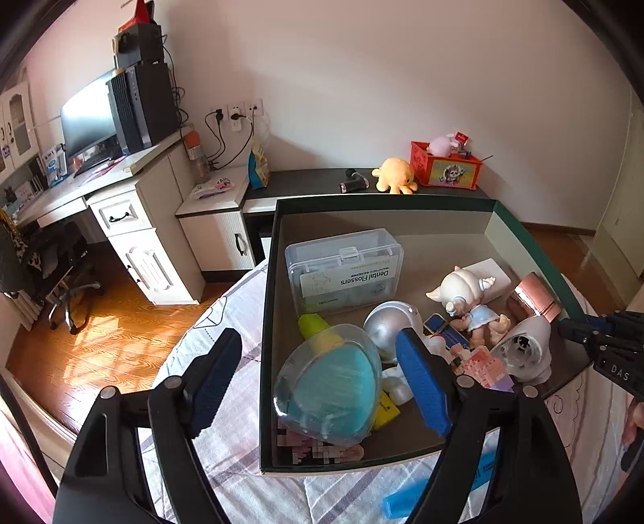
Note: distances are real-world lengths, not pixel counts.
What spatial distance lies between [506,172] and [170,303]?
211.6 centimetres

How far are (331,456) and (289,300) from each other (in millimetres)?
120

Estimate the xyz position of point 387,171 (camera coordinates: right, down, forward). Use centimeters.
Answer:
(29.4, -39.4, 95.3)

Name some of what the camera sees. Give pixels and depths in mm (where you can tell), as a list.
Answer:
- desk (133,202): 673 mm
- dark green cardboard box (387,202): 254 mm
- yellow plush octopus (397,175): 938 mm
- clear egg-shaped case (330,387)
- red box (445,165): 974 mm

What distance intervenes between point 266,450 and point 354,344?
71mm

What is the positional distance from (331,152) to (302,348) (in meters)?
1.187

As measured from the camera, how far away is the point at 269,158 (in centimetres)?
114.8

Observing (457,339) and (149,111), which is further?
(149,111)

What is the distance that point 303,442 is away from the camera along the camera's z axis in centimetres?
11.7

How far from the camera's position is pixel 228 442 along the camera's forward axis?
133mm

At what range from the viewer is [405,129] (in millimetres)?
1055

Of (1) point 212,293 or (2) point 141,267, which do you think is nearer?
(2) point 141,267

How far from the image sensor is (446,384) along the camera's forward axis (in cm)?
6.9

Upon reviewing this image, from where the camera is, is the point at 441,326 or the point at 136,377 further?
the point at 136,377

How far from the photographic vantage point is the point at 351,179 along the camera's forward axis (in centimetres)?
106.4

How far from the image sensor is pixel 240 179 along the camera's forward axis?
1.020 metres

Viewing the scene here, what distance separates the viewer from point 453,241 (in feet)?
0.900

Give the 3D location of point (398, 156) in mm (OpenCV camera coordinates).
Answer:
(424, -568, 1158)
